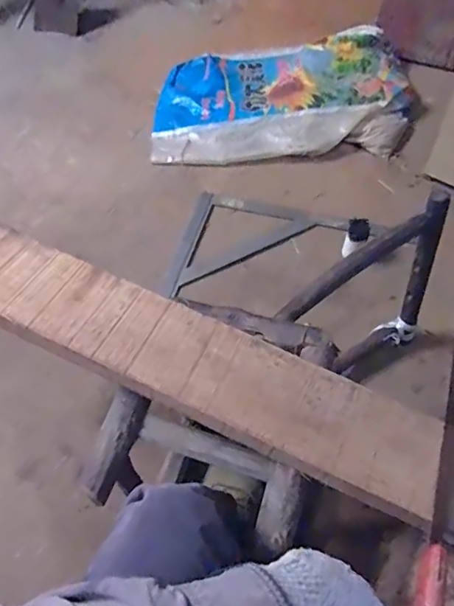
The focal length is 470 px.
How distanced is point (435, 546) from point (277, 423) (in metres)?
0.19

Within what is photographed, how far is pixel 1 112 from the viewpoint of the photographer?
1.58 meters

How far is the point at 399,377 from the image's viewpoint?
3.355ft

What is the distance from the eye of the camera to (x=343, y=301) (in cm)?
114.4

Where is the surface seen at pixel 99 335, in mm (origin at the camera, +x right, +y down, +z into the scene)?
(-156, 39, 577)

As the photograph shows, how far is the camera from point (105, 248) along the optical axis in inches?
51.59

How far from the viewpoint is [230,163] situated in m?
1.42

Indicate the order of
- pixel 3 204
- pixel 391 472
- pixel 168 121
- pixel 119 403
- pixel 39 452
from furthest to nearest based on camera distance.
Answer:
pixel 168 121 > pixel 3 204 > pixel 39 452 > pixel 119 403 > pixel 391 472

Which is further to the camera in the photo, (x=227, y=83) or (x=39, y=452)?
(x=227, y=83)

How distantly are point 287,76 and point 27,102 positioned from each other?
868 millimetres

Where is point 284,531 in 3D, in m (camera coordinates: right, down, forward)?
(0.063, 0.249, 0.515)

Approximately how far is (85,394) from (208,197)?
0.65m

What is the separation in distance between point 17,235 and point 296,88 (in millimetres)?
1141

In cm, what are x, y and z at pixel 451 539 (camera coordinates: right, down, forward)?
(23.8, 25.0, 50.2)

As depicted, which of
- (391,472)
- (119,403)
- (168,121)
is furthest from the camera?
(168,121)

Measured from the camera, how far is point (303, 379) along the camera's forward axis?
581 mm

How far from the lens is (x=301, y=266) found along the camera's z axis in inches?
49.24

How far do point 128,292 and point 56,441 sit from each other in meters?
0.49

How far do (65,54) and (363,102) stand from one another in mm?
1058

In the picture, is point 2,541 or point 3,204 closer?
point 2,541

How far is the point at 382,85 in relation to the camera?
58.43 inches

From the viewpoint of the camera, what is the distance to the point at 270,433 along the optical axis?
0.54 m
